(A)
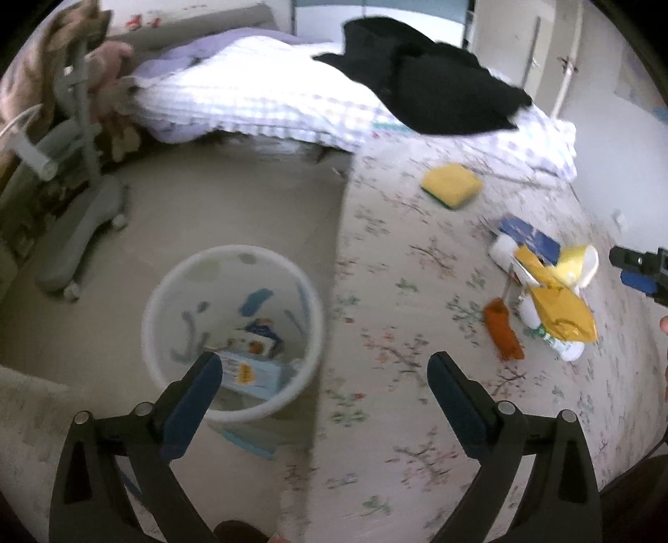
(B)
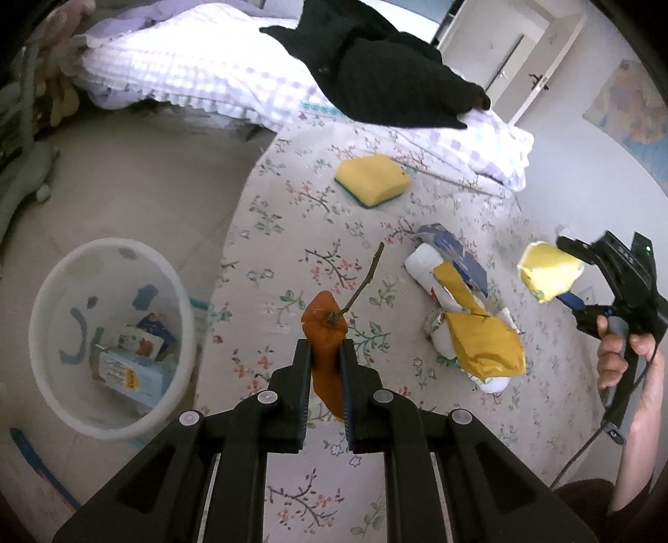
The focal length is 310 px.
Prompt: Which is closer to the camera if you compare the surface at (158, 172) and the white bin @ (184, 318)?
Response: The white bin @ (184, 318)

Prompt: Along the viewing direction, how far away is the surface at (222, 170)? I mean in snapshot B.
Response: 69.1 centimetres

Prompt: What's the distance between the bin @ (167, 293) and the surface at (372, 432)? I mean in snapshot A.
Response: 24.2 centimetres

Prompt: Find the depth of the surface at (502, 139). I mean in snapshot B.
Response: 32.3 centimetres

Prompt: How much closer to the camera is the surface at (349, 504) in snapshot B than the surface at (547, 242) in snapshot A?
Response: 9.7 centimetres

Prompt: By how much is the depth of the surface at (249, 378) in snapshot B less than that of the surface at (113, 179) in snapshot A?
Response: 55.1 centimetres

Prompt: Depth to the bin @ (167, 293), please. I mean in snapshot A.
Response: 24.5 centimetres

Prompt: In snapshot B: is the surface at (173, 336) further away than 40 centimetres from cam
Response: No

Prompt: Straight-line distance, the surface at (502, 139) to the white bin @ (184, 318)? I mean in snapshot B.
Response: 52.0 centimetres

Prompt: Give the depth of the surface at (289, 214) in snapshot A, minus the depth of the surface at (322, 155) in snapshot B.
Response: 42.8 centimetres

